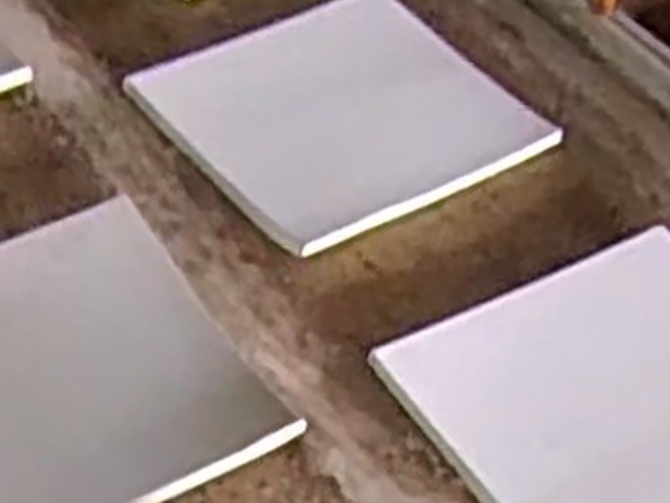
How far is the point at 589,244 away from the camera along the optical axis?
0.97 meters

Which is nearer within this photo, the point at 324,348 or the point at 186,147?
the point at 324,348

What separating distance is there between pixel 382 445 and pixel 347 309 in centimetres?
11.1

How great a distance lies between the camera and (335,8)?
110.1 cm

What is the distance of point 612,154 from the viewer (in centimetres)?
102.9

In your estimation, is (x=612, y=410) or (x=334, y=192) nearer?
(x=612, y=410)

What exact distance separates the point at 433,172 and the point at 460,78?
108 mm

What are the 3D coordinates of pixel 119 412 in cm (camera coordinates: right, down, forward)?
(-13.1, 9.8, 78.6)

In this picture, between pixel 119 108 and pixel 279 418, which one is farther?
pixel 119 108

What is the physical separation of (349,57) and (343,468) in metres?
0.38

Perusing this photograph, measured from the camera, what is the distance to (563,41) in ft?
3.65

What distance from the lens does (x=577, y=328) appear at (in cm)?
87.2

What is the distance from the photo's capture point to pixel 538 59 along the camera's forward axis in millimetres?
1097

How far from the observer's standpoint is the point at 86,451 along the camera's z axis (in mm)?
768

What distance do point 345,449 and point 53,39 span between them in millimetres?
419

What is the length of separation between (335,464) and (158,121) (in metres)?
0.32

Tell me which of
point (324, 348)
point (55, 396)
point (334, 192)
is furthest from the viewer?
point (334, 192)

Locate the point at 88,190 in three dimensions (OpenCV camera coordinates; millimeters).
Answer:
(-180, -45, 943)

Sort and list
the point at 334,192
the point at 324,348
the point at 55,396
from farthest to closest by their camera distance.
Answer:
the point at 334,192
the point at 324,348
the point at 55,396

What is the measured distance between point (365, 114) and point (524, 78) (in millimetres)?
148

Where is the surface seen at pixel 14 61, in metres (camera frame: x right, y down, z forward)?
(-0.246, -0.146, 0.987)

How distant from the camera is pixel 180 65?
1008 mm

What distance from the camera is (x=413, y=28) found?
1089 mm
